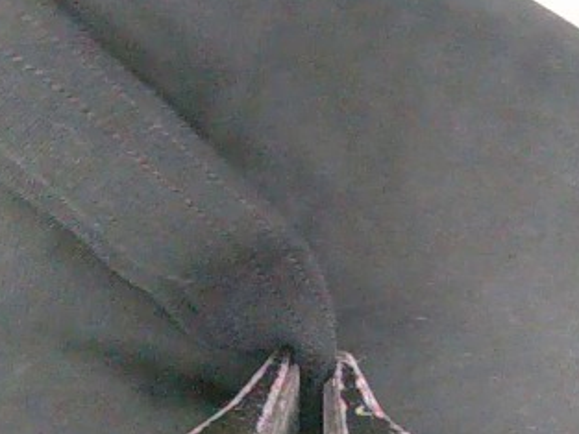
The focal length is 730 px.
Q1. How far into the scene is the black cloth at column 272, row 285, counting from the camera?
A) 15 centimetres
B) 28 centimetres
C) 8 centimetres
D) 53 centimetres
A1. A) 15 centimetres

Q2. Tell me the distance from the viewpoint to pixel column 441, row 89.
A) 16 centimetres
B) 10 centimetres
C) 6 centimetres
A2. A) 16 centimetres

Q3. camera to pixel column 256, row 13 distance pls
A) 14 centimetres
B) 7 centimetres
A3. A) 14 centimetres

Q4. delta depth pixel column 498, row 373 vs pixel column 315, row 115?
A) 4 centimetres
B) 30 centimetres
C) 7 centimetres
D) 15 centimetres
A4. A) 4 centimetres

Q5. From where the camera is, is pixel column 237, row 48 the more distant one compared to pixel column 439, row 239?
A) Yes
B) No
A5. B) No

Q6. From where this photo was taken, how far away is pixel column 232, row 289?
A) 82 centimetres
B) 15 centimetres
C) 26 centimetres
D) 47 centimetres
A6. B) 15 centimetres

